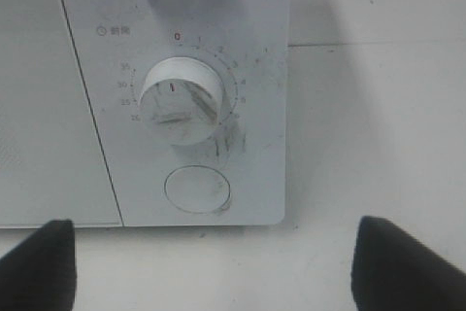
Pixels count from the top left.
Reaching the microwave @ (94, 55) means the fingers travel 0.051 metres to the left, 0.025 metres up and 0.112 metres forward.
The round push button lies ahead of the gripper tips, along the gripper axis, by 0.131 metres.
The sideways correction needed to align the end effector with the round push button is 0.006 metres to the left.
